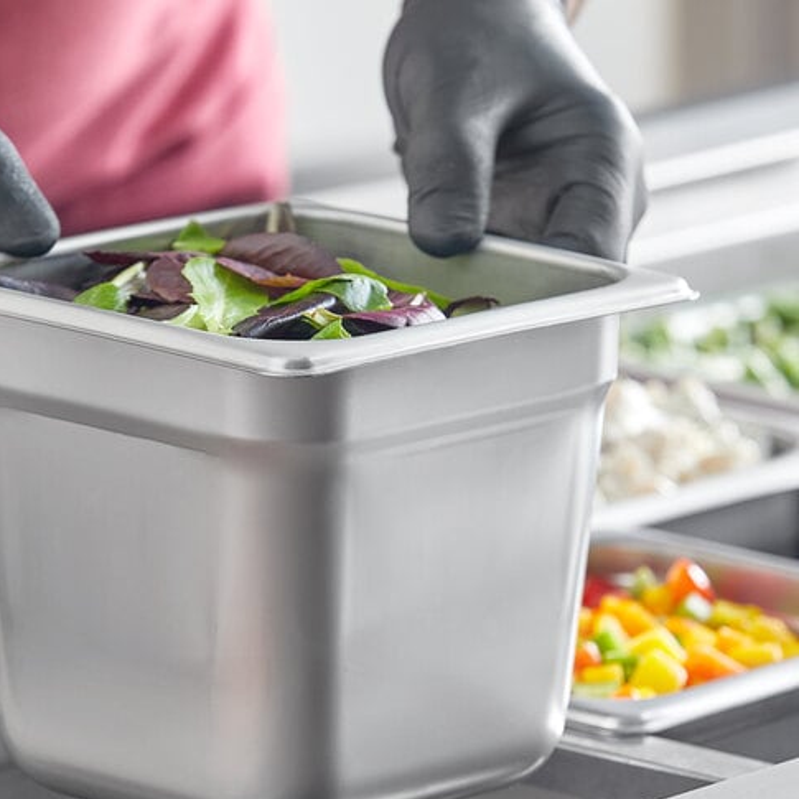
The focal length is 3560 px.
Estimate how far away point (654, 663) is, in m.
1.352
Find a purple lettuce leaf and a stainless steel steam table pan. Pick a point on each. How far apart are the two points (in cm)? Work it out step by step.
Purple lettuce leaf: at (284, 254), depth ~ 110.2 cm
Stainless steel steam table pan: at (287, 534), depth ~ 100.4 cm
Gap in the image plane ~ 8.6 cm
Depth gap = 110.2 - 100.4 = 9.8 cm
Straight-line distance = sqrt(gap in the image plane**2 + depth gap**2) = sqrt(8.6**2 + 9.8**2) = 13.0 cm
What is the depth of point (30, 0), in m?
1.686
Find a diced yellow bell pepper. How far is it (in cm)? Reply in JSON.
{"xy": [659, 672], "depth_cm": 134.5}
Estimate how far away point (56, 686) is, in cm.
106.5
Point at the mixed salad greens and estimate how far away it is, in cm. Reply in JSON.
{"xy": [252, 290], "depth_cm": 107.3}
